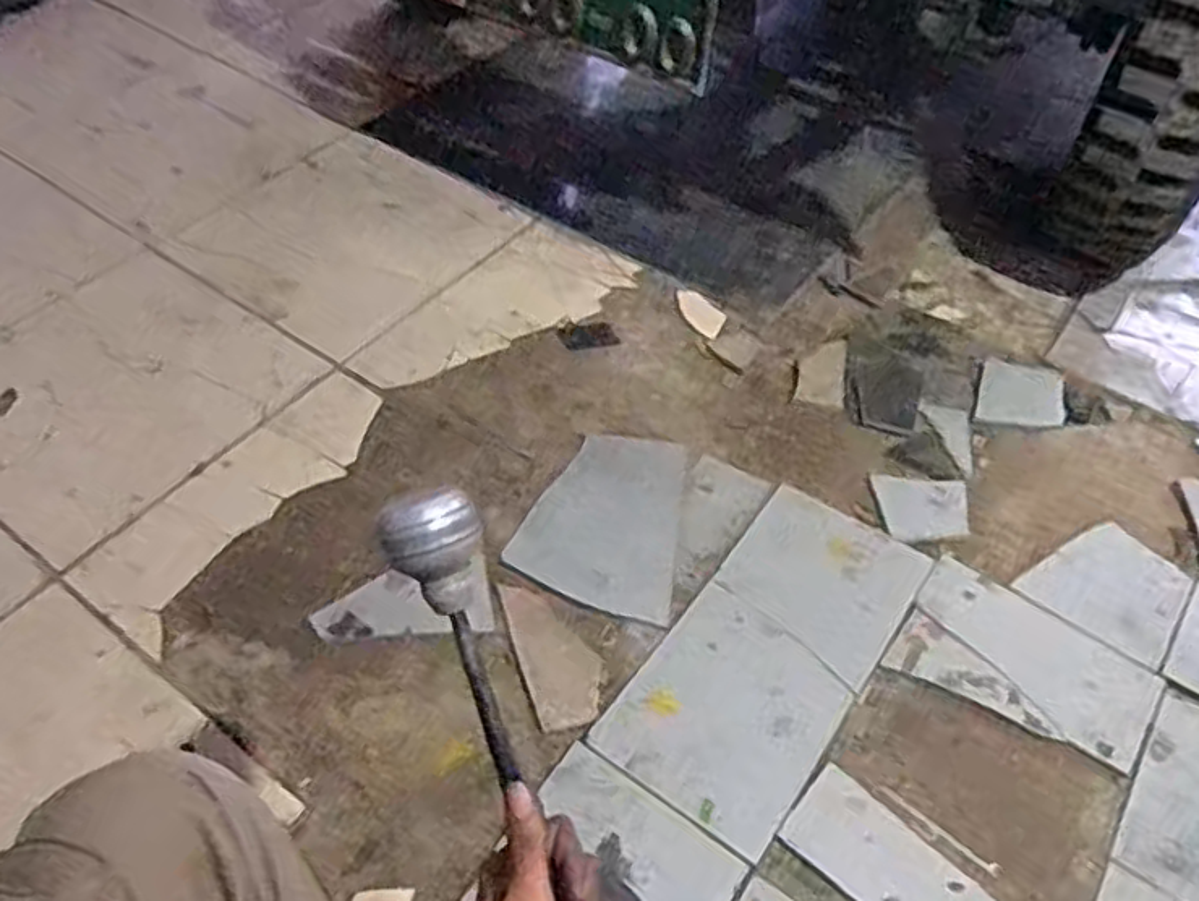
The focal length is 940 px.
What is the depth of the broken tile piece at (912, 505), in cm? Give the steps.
Edge pixels: (877, 508), (968, 508)
True size: about 10.9 cm
Size in pixels = 968 - 877 = 91 px
Depth = focal length * true size / size in pixels = 940 * 10.9 / 91 = 112.6 cm
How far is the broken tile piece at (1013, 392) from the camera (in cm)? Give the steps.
Edge pixels: (976, 392), (1064, 392)
True size: about 11.6 cm
Size in pixels = 1064 - 976 = 88 px
Depth = focal length * true size / size in pixels = 940 * 11.6 / 88 = 123.9 cm
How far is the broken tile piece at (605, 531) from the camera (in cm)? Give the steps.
Edge pixels: (611, 435), (611, 615)
True size: about 21.1 cm
Size in pixels = 615 - 435 = 180 px
Depth = focal length * true size / size in pixels = 940 * 21.1 / 180 = 110.2 cm
